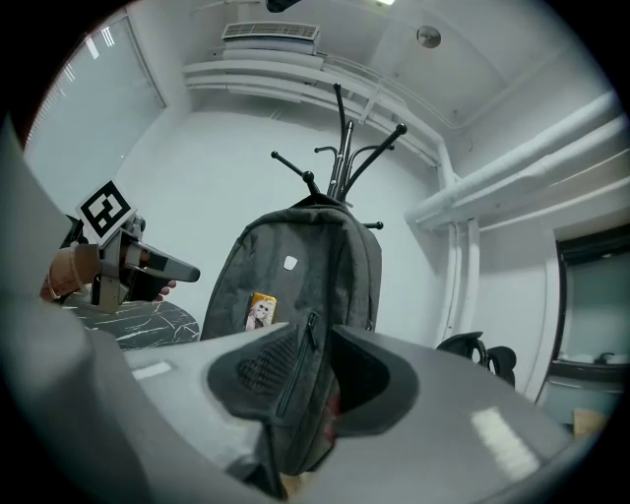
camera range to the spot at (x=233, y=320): 225 mm
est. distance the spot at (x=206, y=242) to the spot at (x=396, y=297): 1545 mm
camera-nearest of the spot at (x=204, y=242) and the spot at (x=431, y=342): the spot at (x=204, y=242)
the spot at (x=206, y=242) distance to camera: 906 mm
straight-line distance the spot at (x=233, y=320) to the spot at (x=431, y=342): 1764 mm
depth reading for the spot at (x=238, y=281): 268 mm
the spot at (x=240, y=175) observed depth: 1032 mm
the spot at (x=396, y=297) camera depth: 1146 mm
